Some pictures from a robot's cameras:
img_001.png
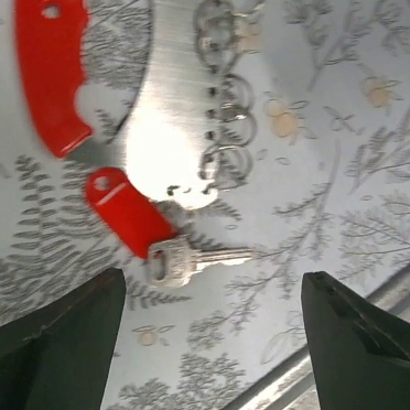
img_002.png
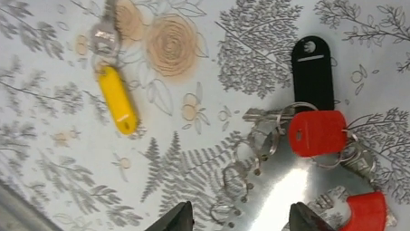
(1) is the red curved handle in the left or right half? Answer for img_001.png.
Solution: left
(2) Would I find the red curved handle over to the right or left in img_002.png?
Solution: right
